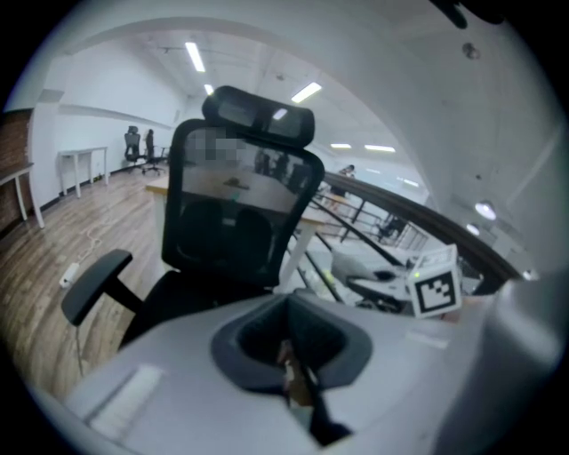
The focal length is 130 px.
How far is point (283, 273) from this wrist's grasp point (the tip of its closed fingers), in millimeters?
750

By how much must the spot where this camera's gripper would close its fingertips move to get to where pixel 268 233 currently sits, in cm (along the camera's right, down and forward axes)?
(-6.5, -3.6, 33.6)

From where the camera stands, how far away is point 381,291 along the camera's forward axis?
0.589 feet

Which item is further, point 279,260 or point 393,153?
point 393,153

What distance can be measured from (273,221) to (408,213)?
1.601 ft

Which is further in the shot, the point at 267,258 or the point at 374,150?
the point at 374,150

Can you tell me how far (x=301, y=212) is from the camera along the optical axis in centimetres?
45.5

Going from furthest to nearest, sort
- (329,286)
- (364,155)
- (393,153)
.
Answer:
(364,155)
(393,153)
(329,286)

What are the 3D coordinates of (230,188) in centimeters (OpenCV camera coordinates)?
(-17.2, -12.3, 39.0)

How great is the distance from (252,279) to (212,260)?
6.67 inches

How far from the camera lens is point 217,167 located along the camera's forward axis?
1.205 ft

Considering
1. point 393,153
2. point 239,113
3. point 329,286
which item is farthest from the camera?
point 393,153

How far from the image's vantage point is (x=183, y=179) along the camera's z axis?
34.6cm

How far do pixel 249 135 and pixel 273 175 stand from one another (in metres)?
0.153

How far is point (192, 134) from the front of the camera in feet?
1.057

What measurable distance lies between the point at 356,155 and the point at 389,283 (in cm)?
629.7

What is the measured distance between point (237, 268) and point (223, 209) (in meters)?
0.222

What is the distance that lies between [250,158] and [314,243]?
170.0 cm

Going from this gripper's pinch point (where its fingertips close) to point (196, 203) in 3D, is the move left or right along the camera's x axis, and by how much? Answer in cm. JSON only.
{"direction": "left", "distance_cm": 28.8}

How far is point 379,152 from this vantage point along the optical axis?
13.488 feet

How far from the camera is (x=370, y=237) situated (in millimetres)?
542

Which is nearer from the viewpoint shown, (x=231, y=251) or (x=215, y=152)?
(x=215, y=152)

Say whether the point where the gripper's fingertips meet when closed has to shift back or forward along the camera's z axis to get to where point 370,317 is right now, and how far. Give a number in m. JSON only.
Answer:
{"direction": "back", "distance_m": 0.054}

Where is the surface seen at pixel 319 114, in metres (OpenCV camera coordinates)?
(1.123, -3.798, 3.563)

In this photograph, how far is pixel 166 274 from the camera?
0.406 metres

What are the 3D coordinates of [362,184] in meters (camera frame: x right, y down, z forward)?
(0.369, -0.212, 0.575)

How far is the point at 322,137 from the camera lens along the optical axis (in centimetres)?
480.6
